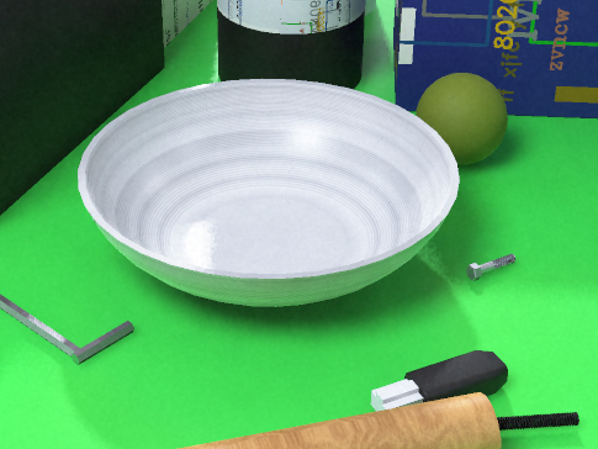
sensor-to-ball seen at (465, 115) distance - 58.5 centimeters
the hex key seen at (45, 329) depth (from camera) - 49.9 centimeters
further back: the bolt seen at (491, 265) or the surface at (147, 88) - the surface at (147, 88)
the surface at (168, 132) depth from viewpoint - 58.1 centimeters
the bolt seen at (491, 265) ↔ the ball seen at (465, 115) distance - 8.1 centimeters
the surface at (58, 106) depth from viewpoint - 59.5 centimeters
